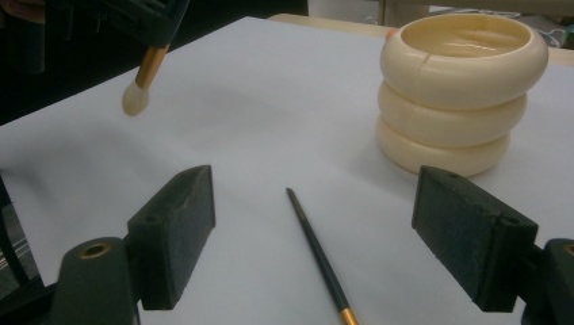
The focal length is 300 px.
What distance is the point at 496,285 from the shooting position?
2.74 inches

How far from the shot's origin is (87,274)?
56 mm

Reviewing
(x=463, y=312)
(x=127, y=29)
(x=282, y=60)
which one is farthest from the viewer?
(x=282, y=60)

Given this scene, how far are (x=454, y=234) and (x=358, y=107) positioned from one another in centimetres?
26.3

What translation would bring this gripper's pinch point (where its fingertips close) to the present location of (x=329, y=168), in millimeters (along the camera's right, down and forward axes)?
(30, -1, 151)

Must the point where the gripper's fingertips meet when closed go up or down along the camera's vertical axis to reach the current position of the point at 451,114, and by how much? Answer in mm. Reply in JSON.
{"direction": "up", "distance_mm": 38}

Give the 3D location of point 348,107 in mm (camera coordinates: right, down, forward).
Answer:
(70, -62, 332)

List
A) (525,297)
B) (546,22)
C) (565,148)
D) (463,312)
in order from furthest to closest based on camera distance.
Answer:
(546,22) > (565,148) > (463,312) > (525,297)

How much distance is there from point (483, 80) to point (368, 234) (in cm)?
12.1

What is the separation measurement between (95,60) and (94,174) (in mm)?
427

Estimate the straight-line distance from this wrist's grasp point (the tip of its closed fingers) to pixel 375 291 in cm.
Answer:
10.8

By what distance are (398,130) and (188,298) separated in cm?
19.2

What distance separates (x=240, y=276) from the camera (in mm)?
199

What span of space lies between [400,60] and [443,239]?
148 millimetres

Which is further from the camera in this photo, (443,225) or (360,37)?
(360,37)

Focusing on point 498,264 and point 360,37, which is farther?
point 360,37

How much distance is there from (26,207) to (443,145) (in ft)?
1.22

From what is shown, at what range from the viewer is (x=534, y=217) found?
200 millimetres

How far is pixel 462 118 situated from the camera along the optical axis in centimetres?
19.1

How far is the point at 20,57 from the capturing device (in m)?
0.24

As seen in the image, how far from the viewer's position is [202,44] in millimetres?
547

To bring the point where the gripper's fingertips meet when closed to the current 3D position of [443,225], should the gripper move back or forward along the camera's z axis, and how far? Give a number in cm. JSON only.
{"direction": "back", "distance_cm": 2.7}

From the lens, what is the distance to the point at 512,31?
0.681 feet

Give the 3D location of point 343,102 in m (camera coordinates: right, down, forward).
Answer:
(0.066, -0.070, 0.341)

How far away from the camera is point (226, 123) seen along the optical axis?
1.120ft

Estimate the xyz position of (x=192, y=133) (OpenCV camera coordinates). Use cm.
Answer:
(-10.7, -3.3, 33.7)

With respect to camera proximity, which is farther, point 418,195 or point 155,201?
point 418,195
